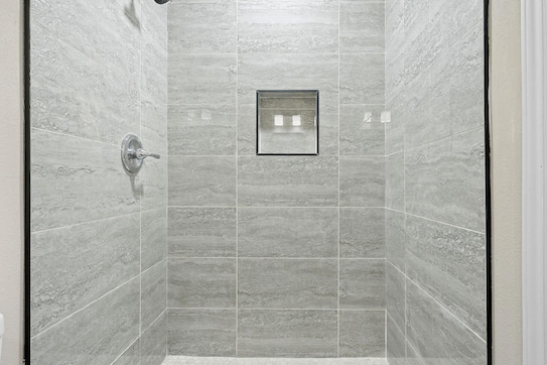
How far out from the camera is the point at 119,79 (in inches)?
57.6

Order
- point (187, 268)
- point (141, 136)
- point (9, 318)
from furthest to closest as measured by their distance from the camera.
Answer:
1. point (187, 268)
2. point (141, 136)
3. point (9, 318)

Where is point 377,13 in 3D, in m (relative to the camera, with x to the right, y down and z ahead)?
(0.57, -0.92, 1.88)

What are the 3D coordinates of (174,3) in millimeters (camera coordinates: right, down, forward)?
(-539, -982, 1948)

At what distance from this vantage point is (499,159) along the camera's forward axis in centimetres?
82

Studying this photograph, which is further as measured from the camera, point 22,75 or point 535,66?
point 22,75

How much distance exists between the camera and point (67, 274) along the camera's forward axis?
1.14 m

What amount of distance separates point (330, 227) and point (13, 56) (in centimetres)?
149

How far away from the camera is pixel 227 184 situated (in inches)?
75.9

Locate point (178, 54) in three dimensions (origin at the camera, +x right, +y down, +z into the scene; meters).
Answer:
(-0.52, -0.70, 1.94)

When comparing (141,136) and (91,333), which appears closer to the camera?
(91,333)

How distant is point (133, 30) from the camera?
1.58 m

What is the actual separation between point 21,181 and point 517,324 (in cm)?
129

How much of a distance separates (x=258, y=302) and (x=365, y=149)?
103 cm

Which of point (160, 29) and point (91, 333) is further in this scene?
point (160, 29)

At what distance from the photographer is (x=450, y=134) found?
3.57 ft

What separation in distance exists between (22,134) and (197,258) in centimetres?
114

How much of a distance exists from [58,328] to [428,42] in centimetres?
158

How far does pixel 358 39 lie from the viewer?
1.88 meters

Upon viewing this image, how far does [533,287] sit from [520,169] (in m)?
0.26

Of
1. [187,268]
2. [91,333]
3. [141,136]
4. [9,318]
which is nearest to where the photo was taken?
[9,318]

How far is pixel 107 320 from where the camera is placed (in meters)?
1.35

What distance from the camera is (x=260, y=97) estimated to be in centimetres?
195
